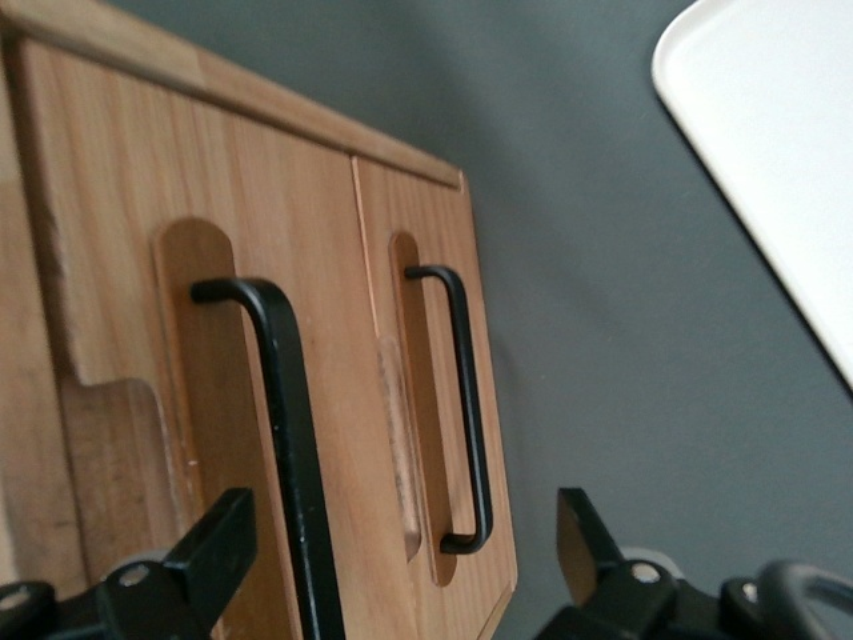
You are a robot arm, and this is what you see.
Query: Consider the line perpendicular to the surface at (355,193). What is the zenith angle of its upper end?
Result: 87 degrees
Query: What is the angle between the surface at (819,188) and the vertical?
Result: 90 degrees
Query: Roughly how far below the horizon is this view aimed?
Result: 64 degrees
